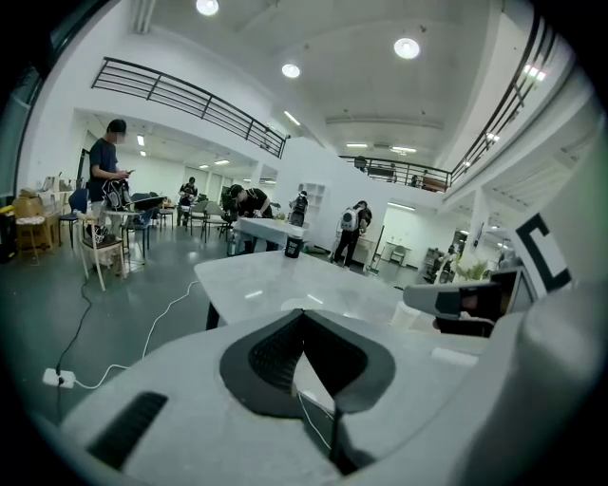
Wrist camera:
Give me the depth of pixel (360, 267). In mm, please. The camera is 3441 millimetres from pixel (360, 267).
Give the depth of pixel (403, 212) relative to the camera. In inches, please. It's about 191.7 inches away.
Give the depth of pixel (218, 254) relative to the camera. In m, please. Estimated at 2.234 metres.
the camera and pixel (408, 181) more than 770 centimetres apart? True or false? false
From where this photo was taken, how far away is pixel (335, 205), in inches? 155.5 inches from the camera.
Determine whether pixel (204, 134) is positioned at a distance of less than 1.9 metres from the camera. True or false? false
